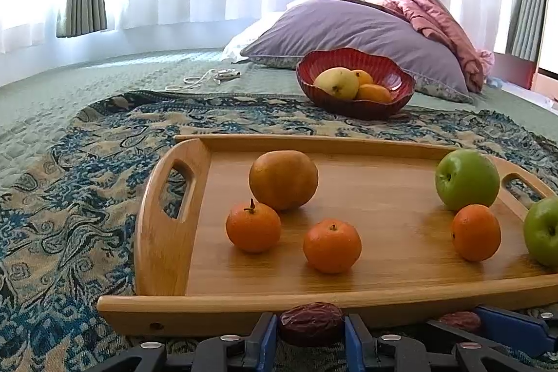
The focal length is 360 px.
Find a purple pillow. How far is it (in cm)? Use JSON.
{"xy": [318, 24], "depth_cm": 95.5}
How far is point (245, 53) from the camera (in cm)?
99.6
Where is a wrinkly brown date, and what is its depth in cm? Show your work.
Position in the image: (316, 323)
Edge pixels: (310, 303), (310, 346)
Size in pixels = 346 - 303 = 43 px
Real size: about 1.8 cm
Distance from the camera = focal length * real size / size in pixels = 360 * 1.8 / 43 = 15.1 cm
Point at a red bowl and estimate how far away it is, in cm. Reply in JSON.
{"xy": [381, 68], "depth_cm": 66.1}
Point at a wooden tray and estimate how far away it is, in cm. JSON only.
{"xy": [197, 286], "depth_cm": 20.6}
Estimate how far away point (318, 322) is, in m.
0.145
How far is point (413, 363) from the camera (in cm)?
8.7
